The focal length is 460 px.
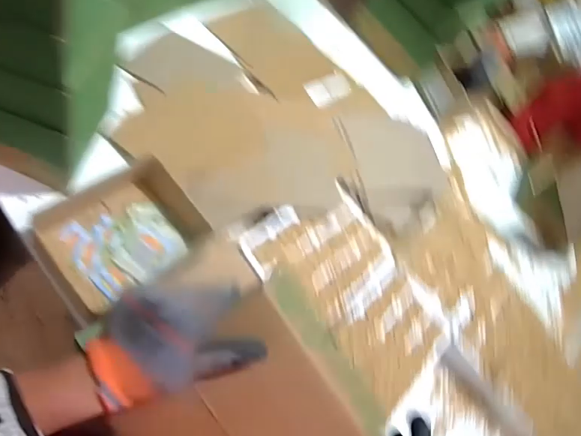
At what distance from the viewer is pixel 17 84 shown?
50.4 centimetres

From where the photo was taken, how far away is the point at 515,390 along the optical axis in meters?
0.853

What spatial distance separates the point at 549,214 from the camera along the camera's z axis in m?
1.221

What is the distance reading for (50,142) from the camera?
593mm

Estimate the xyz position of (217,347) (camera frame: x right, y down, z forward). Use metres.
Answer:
(-0.052, 0.099, 0.337)

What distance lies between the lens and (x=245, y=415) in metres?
0.364

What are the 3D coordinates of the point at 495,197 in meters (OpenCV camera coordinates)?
(0.568, -0.039, 1.179)

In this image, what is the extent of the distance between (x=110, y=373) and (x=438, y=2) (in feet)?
3.484

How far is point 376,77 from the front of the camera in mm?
1168

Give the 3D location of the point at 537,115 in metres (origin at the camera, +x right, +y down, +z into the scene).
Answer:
(0.760, -0.272, 1.222)

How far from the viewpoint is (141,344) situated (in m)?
0.323

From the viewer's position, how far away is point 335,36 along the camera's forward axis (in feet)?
3.903

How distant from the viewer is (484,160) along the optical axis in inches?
48.85

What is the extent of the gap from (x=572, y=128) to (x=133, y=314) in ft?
4.272
